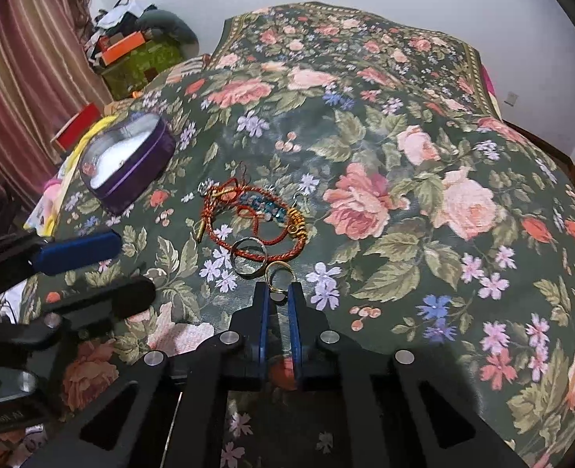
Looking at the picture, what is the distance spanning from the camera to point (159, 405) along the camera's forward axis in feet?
0.169

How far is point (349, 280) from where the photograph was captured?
121 millimetres

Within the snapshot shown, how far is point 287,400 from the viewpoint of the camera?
90 millimetres

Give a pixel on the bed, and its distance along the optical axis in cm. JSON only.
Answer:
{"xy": [419, 160], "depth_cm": 14.6}

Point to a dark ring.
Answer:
[248, 261]

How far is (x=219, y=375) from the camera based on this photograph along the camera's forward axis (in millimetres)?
62

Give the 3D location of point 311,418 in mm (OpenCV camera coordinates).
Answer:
(11, 77, 80)

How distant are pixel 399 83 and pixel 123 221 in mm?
426

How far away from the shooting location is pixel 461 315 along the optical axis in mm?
74

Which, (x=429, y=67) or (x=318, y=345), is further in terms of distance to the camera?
(x=429, y=67)

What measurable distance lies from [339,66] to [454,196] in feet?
0.920

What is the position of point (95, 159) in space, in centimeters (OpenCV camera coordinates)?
(-19.4, -7.6, 18.1)

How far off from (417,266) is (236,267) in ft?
0.318

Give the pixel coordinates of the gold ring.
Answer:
[278,274]

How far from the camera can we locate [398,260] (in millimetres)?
114

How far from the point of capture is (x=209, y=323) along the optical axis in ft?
0.387

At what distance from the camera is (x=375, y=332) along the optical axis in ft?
0.304

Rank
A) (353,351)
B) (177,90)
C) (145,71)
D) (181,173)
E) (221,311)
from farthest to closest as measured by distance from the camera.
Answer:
1. (145,71)
2. (177,90)
3. (181,173)
4. (221,311)
5. (353,351)

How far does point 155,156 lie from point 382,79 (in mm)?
315

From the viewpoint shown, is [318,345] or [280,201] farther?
[280,201]

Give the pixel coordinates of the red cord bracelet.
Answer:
[256, 222]
